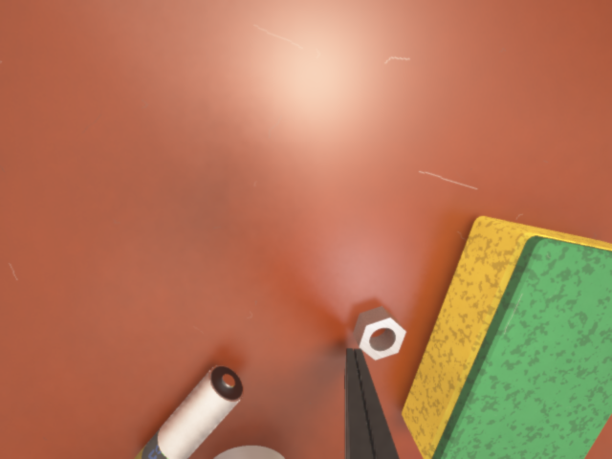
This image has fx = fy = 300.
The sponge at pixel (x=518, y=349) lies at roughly 11.4 cm from the camera.
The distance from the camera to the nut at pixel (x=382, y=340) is 14.1 cm.
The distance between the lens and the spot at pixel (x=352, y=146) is 11.8 cm.
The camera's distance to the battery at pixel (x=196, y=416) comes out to 12.4 cm.
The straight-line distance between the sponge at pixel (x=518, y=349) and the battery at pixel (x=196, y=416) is 13.0 cm.
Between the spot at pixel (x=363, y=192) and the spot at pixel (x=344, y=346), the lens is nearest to the spot at pixel (x=363, y=192).
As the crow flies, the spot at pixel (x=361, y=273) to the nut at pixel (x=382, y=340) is 3.6 cm.
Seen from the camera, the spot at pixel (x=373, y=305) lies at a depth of 14.0 cm.
